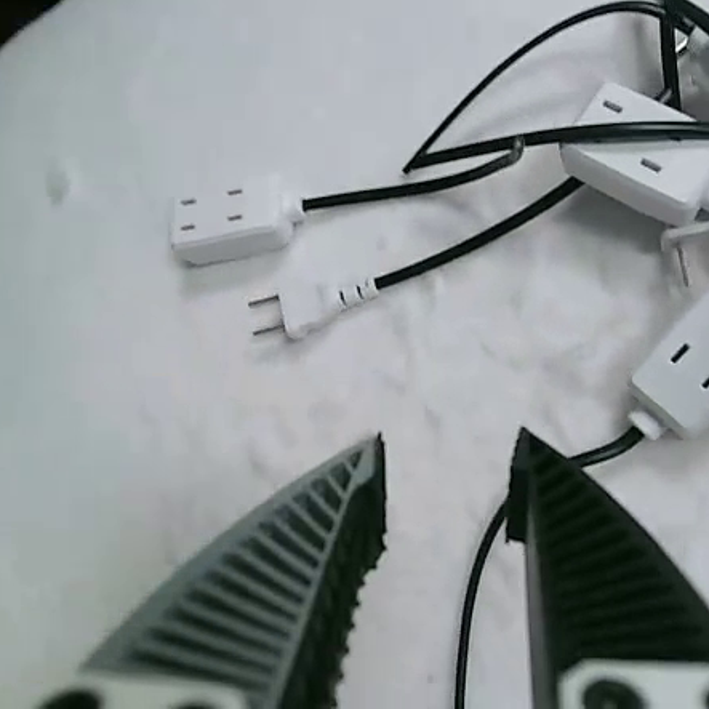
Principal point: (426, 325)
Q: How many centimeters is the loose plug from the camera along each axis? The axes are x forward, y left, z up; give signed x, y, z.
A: (28.5, 5.0, 0.6)
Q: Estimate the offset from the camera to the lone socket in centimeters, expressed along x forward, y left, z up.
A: (29.4, 7.8, 4.2)
